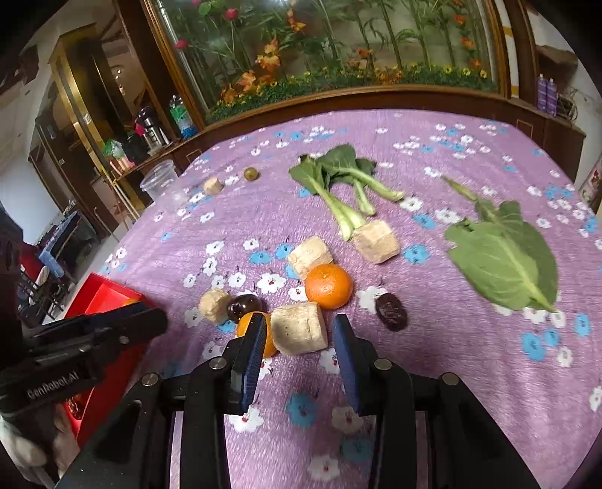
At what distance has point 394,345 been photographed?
138 mm

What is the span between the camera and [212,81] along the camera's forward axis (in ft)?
3.35

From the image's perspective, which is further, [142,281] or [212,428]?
[142,281]

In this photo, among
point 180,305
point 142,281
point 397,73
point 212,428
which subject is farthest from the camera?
point 397,73

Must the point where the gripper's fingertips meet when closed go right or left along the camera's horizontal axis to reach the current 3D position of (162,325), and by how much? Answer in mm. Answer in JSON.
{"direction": "left", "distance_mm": 93}

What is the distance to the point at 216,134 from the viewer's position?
1.21m

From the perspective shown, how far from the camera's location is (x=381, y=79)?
0.82 metres

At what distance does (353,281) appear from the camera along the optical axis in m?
0.18

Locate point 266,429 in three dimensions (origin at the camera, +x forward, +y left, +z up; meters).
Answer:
(0.121, 0.020, -0.112)

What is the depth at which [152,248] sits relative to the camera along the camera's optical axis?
320mm

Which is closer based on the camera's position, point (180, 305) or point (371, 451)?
point (371, 451)

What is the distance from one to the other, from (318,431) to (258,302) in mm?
104

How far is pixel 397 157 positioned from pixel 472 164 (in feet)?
0.39

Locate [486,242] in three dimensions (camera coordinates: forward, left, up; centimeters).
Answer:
(14.6, -15.9, 1.4)

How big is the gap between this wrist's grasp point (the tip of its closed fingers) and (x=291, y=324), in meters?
0.007

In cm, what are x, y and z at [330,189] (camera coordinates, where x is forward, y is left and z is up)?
(27.4, -4.1, 8.7)

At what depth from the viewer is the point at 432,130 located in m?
0.33

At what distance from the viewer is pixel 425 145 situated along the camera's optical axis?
0.991 ft

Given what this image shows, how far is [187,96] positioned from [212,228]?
1.32m

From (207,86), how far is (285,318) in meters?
1.53

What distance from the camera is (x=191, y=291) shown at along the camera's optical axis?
22.8 cm

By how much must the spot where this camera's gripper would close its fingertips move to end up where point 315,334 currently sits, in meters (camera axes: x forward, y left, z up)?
(0.002, -0.009, -0.008)

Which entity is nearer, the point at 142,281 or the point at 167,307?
the point at 167,307

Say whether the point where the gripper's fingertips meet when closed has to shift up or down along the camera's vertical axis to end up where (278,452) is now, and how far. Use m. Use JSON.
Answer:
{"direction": "down", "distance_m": 0.085}

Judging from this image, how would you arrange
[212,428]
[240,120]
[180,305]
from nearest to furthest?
1. [212,428]
2. [180,305]
3. [240,120]

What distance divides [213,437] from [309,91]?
51.91 inches

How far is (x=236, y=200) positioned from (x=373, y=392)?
32.1 cm
